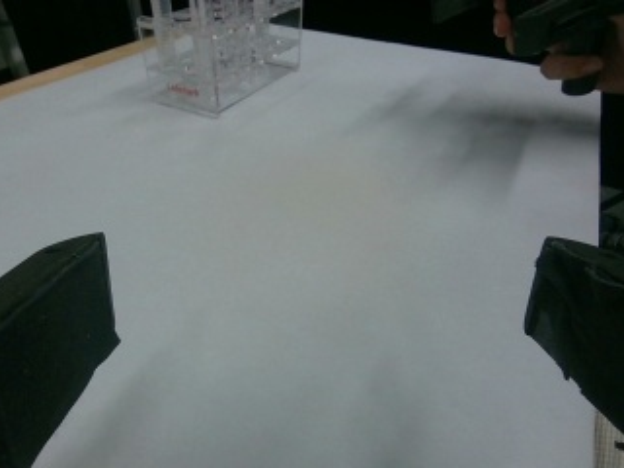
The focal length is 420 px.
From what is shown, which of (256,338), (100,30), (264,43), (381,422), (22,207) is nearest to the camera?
(381,422)

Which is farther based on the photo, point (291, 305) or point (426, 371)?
point (291, 305)

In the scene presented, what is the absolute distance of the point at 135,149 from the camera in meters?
0.32

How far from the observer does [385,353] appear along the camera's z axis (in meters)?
0.19

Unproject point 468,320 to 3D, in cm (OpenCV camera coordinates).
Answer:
(7.5, 4.2, 20.9)

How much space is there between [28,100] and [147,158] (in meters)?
0.18

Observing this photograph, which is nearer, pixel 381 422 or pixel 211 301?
pixel 381 422

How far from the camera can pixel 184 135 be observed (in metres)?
0.34

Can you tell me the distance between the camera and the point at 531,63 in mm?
520

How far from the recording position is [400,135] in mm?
361

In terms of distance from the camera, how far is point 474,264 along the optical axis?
0.24 m

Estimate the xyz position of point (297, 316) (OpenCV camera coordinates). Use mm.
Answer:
(-7, 40, 205)

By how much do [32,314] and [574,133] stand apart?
42.1 centimetres

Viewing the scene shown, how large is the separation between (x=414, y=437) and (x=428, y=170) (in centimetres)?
20.5

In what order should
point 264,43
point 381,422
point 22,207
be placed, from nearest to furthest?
point 381,422
point 22,207
point 264,43

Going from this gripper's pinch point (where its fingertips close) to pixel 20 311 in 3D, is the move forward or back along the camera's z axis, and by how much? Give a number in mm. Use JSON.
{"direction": "back", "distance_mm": 54}

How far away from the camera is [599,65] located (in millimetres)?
331

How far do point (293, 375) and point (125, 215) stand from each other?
0.15 meters

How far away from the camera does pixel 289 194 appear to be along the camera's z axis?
0.29m

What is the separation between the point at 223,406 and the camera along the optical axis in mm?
166

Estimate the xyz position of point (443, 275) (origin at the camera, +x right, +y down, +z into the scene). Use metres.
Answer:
(0.070, 0.022, 0.233)

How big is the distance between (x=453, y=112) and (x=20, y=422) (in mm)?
410

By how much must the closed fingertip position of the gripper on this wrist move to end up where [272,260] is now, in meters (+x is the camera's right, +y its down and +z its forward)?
(-0.023, 0.007, 0.121)

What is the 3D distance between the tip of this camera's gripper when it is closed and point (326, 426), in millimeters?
83

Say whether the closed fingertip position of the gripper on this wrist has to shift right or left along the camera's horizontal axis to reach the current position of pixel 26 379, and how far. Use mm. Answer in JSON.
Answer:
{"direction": "left", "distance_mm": 44}

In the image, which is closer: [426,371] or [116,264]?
[426,371]

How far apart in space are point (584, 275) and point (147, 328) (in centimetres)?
17.4
